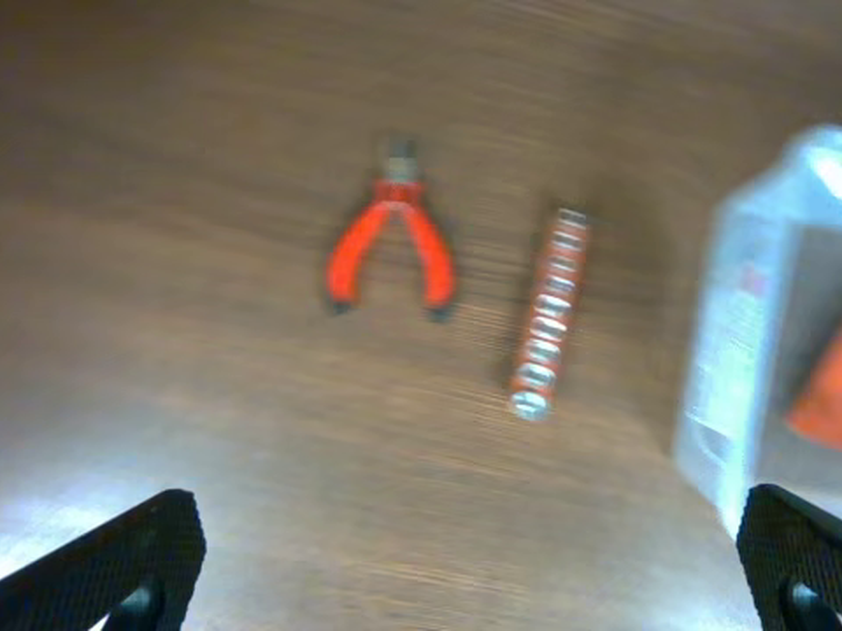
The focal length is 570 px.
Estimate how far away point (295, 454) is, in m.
0.333
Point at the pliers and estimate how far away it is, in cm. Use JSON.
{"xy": [397, 190], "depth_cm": 33.1}
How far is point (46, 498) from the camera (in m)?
0.331
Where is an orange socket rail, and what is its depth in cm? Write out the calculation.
Location: (562, 260)
Opposite edges: (526, 420), (572, 211)
Size in the image = sqrt((572 - 526)^2 + (420 - 211)^2) = 214 px
Physical size ≈ 12.2 cm
Depth = focal length * physical size / size in the image = 570 * 12.2 / 214 = 32.5 cm
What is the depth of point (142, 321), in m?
0.333
